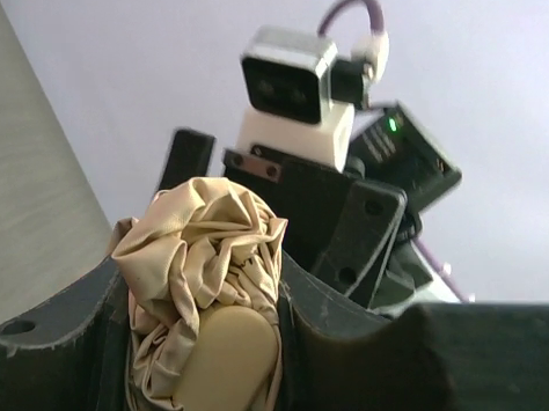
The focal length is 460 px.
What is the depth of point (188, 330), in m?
0.09
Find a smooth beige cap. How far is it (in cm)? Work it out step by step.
Position in the image: (227, 367)
Edges: (190, 356), (263, 383)
Apparent span = sqrt((263 - 190)**2 + (383 - 356)**2) = 78 px
True span ~ 1.4 cm
Depth = focal length * true span / apparent span = 460 * 1.4 / 78 = 8.3 cm
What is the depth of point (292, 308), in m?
0.08
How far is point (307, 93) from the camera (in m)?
0.22
